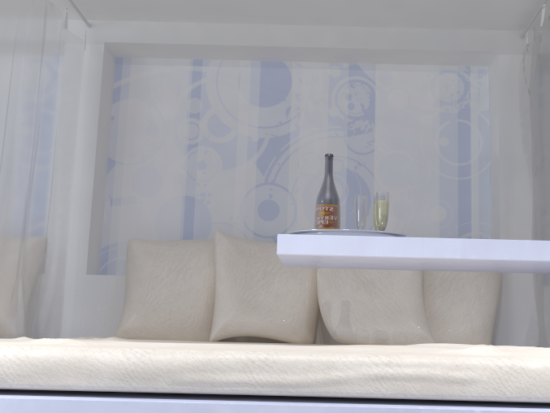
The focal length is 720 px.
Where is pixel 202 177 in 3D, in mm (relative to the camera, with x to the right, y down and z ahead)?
(-374, -150, 3799)

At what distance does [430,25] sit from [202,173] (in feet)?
4.57

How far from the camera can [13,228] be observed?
291 centimetres

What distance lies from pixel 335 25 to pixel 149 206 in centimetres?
134

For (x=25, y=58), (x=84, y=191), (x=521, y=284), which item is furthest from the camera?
(x=84, y=191)

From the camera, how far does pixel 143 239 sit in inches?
140

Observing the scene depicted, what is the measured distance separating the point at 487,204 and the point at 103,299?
6.50 ft

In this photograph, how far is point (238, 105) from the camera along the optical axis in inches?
152

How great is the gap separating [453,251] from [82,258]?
6.56 feet

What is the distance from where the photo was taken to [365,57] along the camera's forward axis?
377cm

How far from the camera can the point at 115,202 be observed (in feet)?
12.5

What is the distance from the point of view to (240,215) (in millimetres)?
3748

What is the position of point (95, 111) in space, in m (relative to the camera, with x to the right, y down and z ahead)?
(-0.89, -0.47, 3.69)

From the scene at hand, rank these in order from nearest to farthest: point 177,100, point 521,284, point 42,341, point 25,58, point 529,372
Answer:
1. point 529,372
2. point 42,341
3. point 25,58
4. point 521,284
5. point 177,100

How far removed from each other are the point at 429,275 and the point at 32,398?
7.39ft

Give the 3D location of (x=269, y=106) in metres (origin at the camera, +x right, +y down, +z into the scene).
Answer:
(-0.03, -0.53, 3.84)

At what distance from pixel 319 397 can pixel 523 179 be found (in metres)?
2.29

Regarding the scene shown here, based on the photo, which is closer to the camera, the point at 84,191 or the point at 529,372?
the point at 529,372

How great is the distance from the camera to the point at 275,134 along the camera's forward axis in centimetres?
381

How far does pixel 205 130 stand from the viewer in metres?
3.84

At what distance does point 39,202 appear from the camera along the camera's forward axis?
10.5 feet

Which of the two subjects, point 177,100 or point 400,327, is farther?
point 177,100

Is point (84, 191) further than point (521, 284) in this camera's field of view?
Yes
